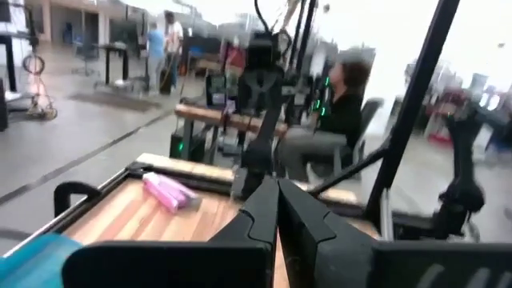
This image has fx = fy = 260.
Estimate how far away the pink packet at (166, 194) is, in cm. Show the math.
Physical span ≈ 7.9 cm
Opposite edges: (160, 203), (177, 181)
Apparent span = √((177 - 160)² + (203 - 181)²) = 28 px
Distance = focal length · physical span / apparent span = 260 · 7.9 / 28 = 73.4 cm
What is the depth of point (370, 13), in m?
4.50
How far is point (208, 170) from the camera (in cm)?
89.5
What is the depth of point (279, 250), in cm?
58.1
